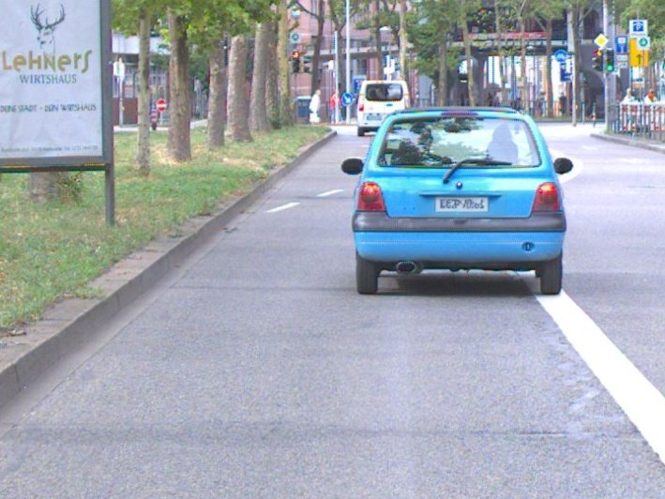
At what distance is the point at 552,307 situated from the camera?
22.8 m

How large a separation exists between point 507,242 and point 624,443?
9027mm

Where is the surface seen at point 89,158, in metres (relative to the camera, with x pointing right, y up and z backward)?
(-2.29, 0.86, -30.41)

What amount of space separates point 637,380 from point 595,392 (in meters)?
0.81

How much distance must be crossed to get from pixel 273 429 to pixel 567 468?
1850 mm

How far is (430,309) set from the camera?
22.3 m

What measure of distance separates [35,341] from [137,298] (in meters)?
3.80

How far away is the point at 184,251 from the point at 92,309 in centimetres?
692

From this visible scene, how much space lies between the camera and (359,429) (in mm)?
14288

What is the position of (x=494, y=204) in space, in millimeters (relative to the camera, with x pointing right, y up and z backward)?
(1161, 317, -23002)

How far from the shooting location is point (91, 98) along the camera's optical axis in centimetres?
3047

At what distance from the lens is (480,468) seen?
506 inches

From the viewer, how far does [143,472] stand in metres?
12.7

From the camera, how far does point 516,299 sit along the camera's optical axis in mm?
23385

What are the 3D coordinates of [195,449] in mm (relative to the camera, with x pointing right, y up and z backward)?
(-576, -837, -13557)

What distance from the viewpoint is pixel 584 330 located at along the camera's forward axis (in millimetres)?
20469

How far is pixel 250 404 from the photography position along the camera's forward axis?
50.8ft
